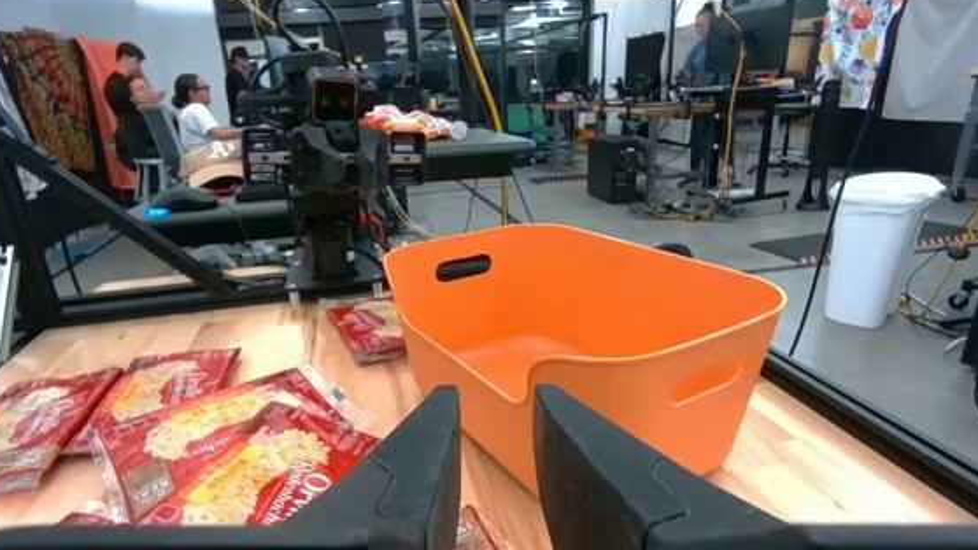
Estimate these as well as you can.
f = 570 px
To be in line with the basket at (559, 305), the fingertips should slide 9.1 centimetres to the right.
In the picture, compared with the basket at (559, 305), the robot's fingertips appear lower.
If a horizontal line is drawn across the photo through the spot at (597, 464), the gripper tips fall above it.
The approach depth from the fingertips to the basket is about 40.6 centimetres.
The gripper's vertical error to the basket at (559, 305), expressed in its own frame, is 13.1 centimetres down.
